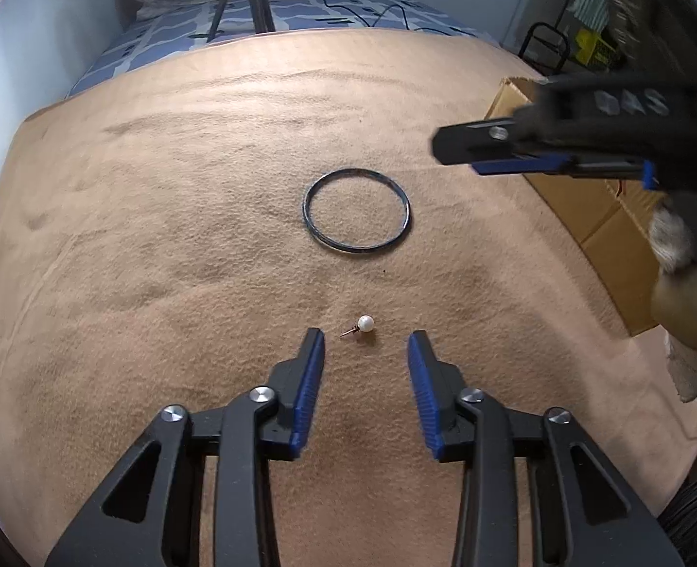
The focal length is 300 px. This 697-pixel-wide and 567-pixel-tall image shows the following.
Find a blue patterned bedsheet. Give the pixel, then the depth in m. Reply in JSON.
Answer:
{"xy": [304, 15], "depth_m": 0.431}

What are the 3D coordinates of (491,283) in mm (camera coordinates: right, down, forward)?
(89, 1, 172)

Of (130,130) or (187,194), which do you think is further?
(130,130)

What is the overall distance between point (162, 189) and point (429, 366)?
206 mm

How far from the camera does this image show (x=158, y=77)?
0.823 feet

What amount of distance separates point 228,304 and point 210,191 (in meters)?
0.085

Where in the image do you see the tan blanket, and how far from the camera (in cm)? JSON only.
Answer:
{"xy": [167, 197], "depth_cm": 17.6}

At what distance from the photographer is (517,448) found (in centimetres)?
6.2

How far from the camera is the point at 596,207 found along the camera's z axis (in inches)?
6.41

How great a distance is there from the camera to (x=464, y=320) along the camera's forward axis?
6.29 inches

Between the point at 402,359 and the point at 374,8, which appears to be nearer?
the point at 402,359

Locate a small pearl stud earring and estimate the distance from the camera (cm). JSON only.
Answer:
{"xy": [362, 325], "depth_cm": 14.9}

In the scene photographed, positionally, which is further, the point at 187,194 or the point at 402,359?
the point at 187,194

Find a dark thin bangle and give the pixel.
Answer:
[357,213]

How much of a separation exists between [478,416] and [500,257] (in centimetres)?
14.1

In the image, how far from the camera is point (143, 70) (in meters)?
0.262

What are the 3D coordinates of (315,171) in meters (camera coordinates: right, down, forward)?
(-0.023, -0.078, 0.198)

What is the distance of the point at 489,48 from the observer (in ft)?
1.336

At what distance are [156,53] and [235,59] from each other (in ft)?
0.773

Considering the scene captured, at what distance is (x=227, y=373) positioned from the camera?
0.444 ft

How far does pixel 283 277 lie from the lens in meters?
0.161
